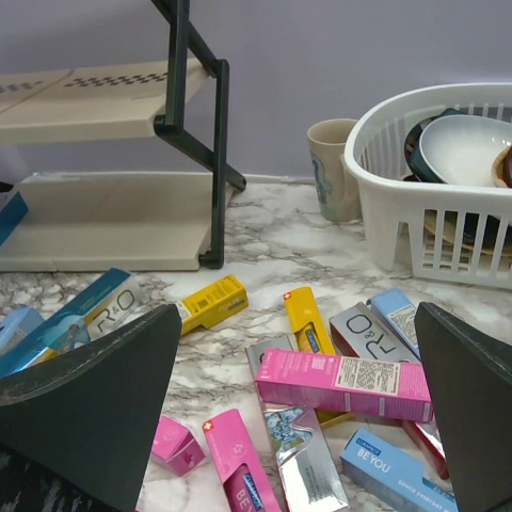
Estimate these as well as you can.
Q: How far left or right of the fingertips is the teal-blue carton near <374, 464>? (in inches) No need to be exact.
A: Measured left/right from the fingertips, the teal-blue carton near <374, 464> sits 2in to the right.
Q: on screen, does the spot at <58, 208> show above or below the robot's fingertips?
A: The spot at <58, 208> appears above the robot's fingertips in the shot.
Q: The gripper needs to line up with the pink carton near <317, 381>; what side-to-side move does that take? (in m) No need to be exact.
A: The arm's lateral step to align the jaws with the pink carton near <317, 381> is 0.01m to the right.
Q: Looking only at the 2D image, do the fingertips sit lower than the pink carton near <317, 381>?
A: No.
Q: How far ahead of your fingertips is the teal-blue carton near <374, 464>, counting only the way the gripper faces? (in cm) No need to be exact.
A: The axial distance from the jaws to the teal-blue carton near <374, 464> is 1cm.
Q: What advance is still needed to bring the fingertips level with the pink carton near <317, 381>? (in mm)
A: Only counting the approach direction, the pink carton near <317, 381> is forward of the fingertip plane by 76mm.
